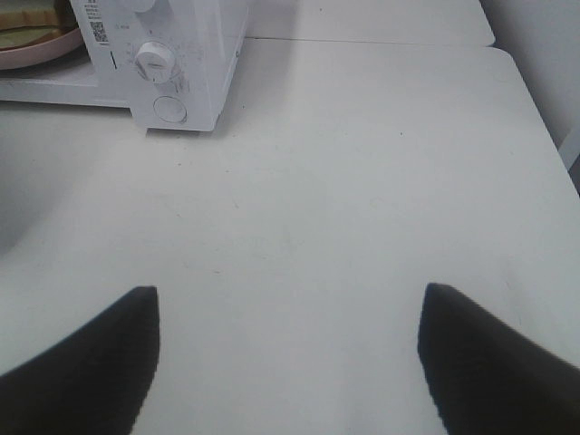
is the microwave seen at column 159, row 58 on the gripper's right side no
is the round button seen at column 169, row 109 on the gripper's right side no
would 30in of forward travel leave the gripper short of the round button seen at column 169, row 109 no
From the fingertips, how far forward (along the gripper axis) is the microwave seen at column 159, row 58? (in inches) 14.3
